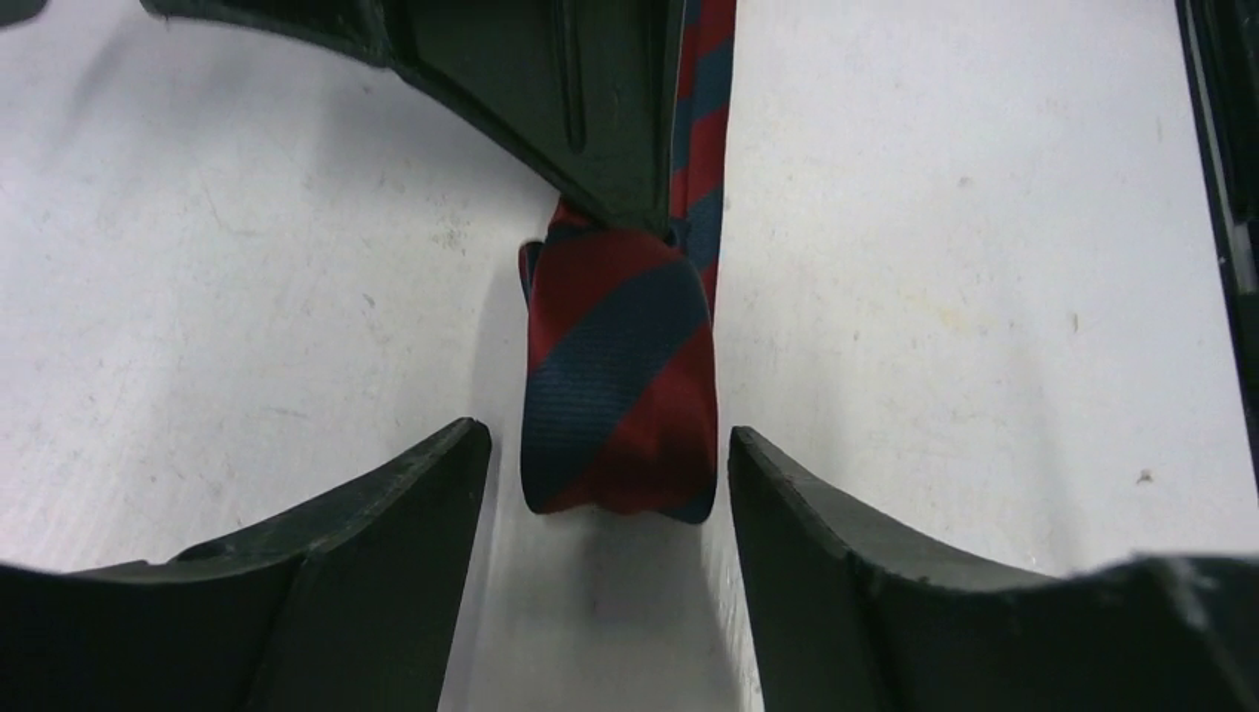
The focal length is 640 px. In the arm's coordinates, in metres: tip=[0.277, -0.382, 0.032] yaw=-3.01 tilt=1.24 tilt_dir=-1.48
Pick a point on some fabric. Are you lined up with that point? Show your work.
Fabric: pixel (618, 441)
Spot straight below the gripper: (603, 436)
Offset right in the picture ≈ 0.000 m
Offset up in the picture ≈ -0.006 m
Picture right, in the arm's axes = (cos(yaw), sin(yaw)) = (cos(-3.01), sin(-3.01)) = (-0.991, -0.131)
Picture up, in the arm's axes = (-sin(yaw), cos(yaw)) = (0.131, -0.991)
Move = offset right · picture right + offset up · picture up = 0.000 · (-0.991, -0.131) + (-0.006) · (0.131, -0.991) = (-0.001, 0.006) m
Goal = tip + move = (0.277, -0.382) + (-0.001, 0.006) = (0.276, -0.376) m
Distance to move = √((-0.001)² + 0.006²) = 0.006 m
Lined up (within 0.02 m)? 0.006 < 0.02, so yes
